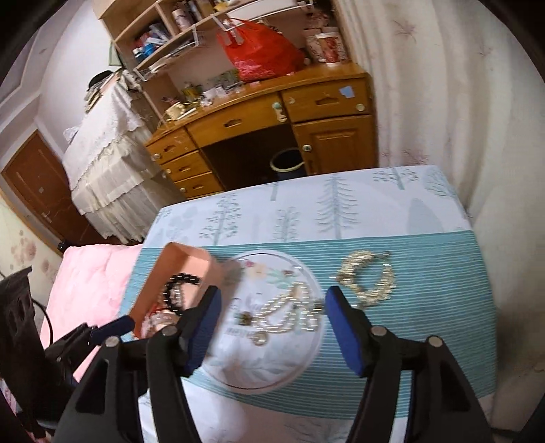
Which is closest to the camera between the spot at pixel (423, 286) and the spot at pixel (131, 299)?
the spot at pixel (423, 286)
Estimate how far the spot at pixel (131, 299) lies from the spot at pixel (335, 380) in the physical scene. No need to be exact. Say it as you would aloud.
forty-two centimetres
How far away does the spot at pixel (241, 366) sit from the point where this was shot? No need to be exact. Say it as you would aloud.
twenty-two centimetres
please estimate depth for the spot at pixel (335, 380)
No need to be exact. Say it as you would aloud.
eighteen centimetres
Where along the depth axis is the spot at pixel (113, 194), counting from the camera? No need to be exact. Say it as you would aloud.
one hundred twenty centimetres
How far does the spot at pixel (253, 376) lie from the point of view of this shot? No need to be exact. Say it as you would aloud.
twenty-one centimetres
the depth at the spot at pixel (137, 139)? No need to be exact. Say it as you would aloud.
one hundred three centimetres
